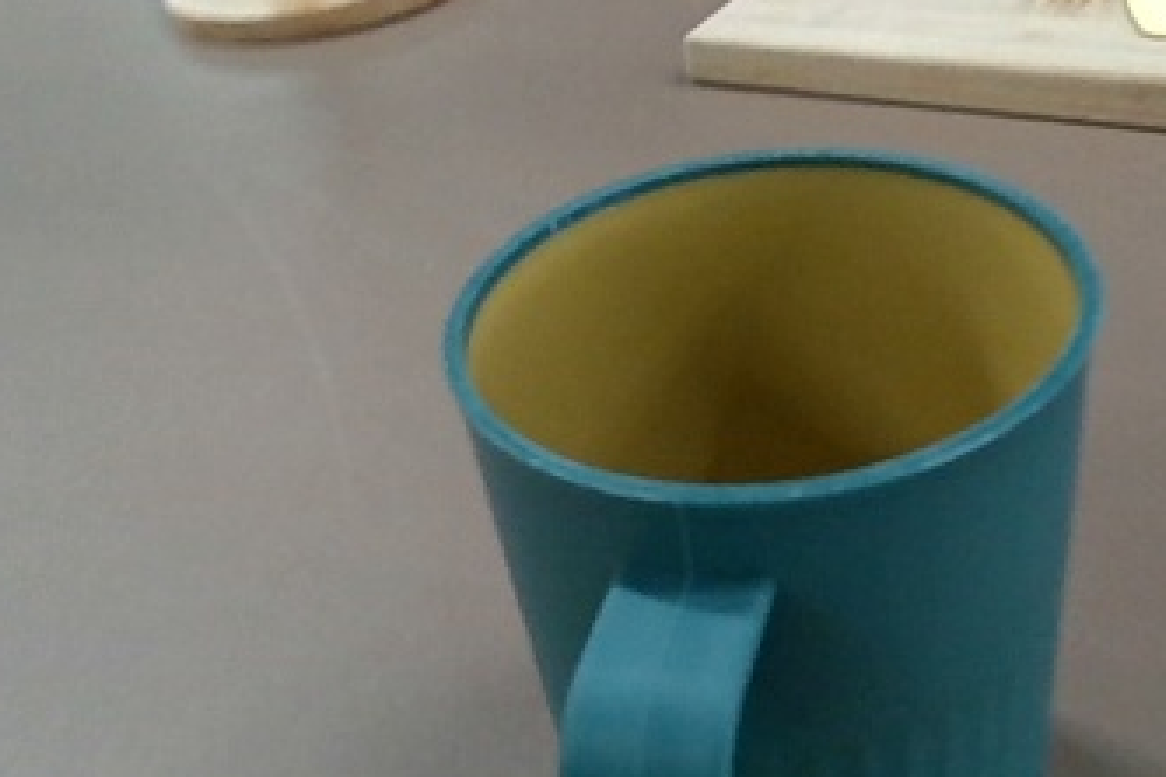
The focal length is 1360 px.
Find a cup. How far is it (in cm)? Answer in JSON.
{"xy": [768, 390], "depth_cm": 21.8}
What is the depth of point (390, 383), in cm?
35.0
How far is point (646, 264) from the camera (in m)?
0.201
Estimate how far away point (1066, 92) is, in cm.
43.3
